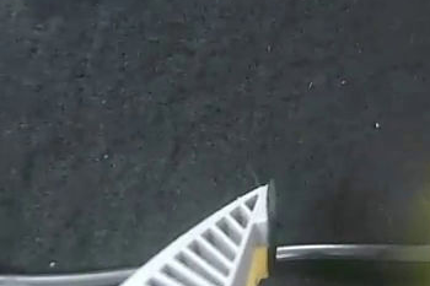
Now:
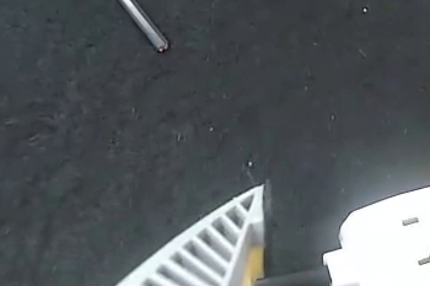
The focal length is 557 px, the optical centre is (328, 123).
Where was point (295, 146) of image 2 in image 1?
[423, 116]
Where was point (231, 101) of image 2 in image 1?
[366, 58]
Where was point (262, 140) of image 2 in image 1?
[391, 104]
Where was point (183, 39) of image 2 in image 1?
out of view
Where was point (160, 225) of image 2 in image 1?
[283, 169]
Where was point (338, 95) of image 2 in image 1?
out of view
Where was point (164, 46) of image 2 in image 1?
out of view
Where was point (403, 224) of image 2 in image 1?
out of view
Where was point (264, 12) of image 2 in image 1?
out of view
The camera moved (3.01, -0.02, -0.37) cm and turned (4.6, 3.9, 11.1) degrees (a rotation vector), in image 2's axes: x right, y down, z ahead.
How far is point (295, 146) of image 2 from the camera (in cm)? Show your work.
Match in image 1: (423, 116)
Lens distortion: small
Corrected for the turn = (423, 116) rotated by (-4.6, -3.9, -11.1) degrees = (386, 146)
Shift in x = 386 − 295 = 91 px
Pixels from centre = 386 − 328 = 58 px
Depth = (focal length × move right − pixels from centre × move ahead) / shift = (557 × 3.01 − 58 × (-0.37)) / 91 = (1676.57 − (-21.46)) / 91 = 1698.03 / 91 = 18.7 cm
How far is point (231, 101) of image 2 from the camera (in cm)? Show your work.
Match in image 1: (366, 58)
Lens distortion: small
Corrected for the turn = (366, 58) rotated by (-4.6, -3.9, -11.1) degrees = (319, 100)
Shift in x = 319 − 231 = 88 px
Pixels from centre = 319 − 328 = -9 px
Depth = (focal length × move right − pixels from centre × move ahead) / shift = (557 × 3.01 − (-9) × (-0.37)) / 88 = (1676.57 − 3.33) / 88 = 1673.24 / 88 = 19.0 cm
